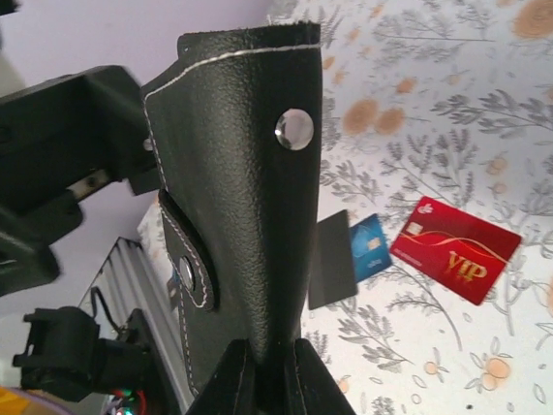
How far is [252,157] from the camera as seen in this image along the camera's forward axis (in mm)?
68

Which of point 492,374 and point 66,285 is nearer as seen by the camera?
point 492,374

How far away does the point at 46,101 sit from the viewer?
189mm

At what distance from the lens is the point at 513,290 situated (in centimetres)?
26.2

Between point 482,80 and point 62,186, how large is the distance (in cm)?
31.9

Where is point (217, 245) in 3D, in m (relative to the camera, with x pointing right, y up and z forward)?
(-0.012, -0.008, 0.081)

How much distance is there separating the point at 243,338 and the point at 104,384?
1.504ft

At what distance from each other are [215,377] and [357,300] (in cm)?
28.6

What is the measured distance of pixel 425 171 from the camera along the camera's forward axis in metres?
0.35

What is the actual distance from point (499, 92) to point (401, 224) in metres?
0.13

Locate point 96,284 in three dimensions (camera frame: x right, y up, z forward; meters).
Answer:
(-0.335, -0.143, 0.762)

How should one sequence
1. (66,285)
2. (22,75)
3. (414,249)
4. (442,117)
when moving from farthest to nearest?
(66,285), (22,75), (442,117), (414,249)

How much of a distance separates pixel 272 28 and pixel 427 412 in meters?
0.28

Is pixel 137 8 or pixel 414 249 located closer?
pixel 414 249

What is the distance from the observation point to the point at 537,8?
1.085 feet

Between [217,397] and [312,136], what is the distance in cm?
4.4

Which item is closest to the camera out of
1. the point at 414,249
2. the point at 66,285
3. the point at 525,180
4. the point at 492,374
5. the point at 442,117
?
the point at 492,374

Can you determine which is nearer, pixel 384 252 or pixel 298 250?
pixel 298 250

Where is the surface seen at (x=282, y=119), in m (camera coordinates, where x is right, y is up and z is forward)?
(0.001, 0.014, 0.066)

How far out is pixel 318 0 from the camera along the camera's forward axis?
588 millimetres

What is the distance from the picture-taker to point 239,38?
6.4 centimetres

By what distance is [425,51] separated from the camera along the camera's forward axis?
0.40 m

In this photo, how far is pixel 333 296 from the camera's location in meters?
0.36
